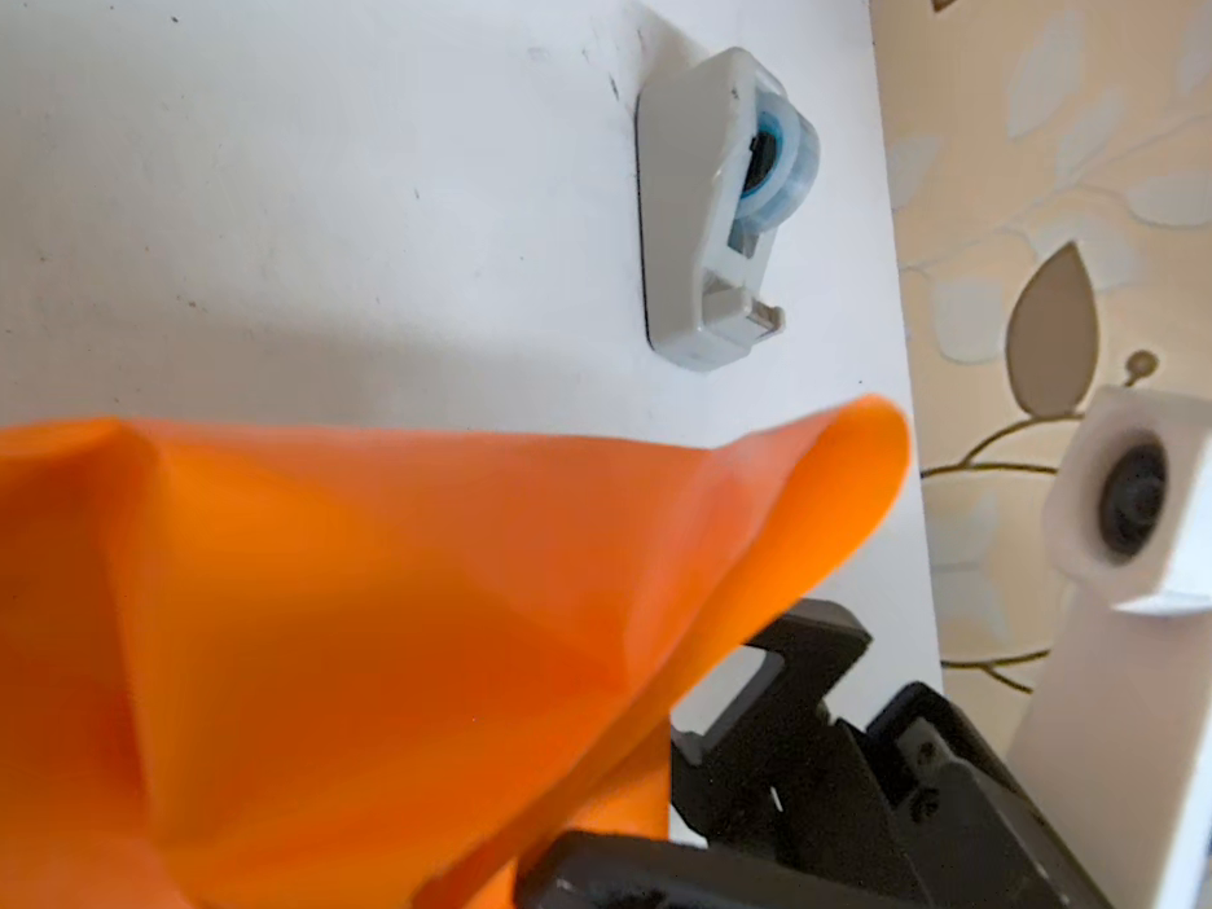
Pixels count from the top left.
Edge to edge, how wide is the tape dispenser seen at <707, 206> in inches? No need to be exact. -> 3
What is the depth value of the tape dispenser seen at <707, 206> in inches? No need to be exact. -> 14
